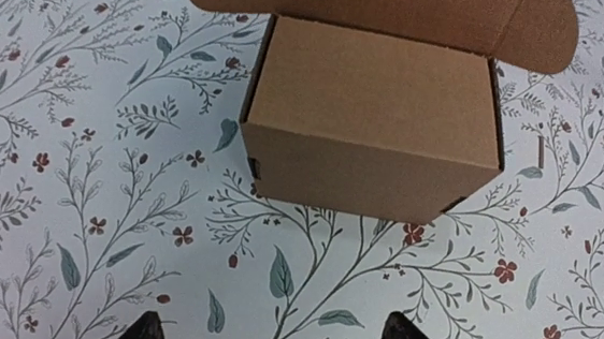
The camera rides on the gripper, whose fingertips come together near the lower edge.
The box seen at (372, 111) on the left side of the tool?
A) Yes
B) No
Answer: B)
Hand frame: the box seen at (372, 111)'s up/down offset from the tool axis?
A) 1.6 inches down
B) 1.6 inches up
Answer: B)
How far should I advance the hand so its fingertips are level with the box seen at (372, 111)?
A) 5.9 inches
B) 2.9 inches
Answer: B)
